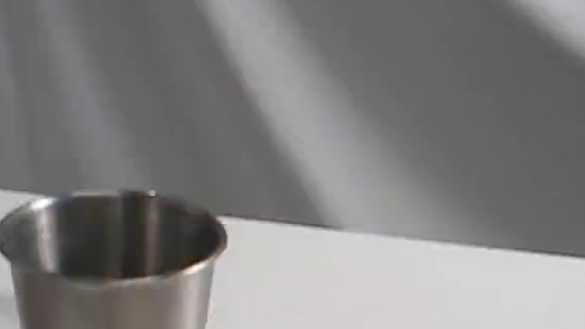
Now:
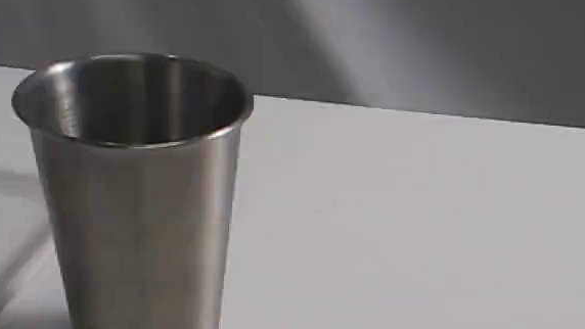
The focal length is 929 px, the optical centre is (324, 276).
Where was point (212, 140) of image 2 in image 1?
[187, 276]
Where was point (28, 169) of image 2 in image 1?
[2, 291]
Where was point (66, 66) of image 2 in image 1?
[48, 202]
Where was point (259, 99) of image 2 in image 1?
[232, 229]
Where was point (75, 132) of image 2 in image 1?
[53, 266]
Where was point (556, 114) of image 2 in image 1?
[523, 235]
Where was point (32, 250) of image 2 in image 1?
out of view
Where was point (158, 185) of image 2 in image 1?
[131, 315]
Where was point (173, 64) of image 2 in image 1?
[151, 202]
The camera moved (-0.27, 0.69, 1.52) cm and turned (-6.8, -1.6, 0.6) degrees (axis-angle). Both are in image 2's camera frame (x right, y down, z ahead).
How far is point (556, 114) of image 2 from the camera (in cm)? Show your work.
In image 1: (523, 235)
Lens distortion: small
Corrected for the turn = (523, 235) rotated by (6.8, 1.6, -0.6) degrees = (552, 121)
Parallax in y = 121 - 114 = 7 px, too small to triangulate
Estimated depth ≈ 137.8 cm
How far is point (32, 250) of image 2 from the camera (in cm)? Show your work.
In image 1: out of view, so can't triangulate
Estimated depth ≈ 49.0 cm
